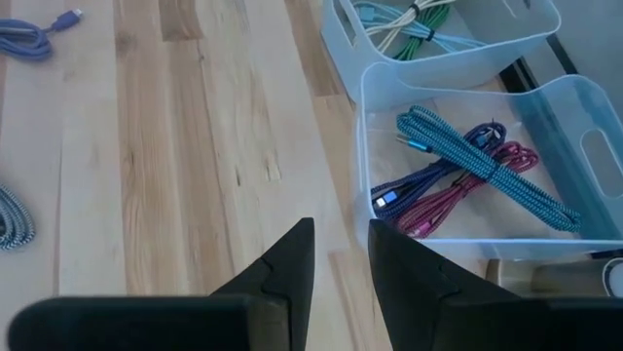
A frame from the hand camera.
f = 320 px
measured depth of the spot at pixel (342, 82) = 32.7 centimeters
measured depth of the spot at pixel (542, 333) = 3.7 centimeters
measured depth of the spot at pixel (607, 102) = 24.3 centimeters
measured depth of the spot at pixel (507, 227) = 29.0 centimeters
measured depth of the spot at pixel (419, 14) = 35.1 centimeters
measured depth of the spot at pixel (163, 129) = 28.0 centimeters
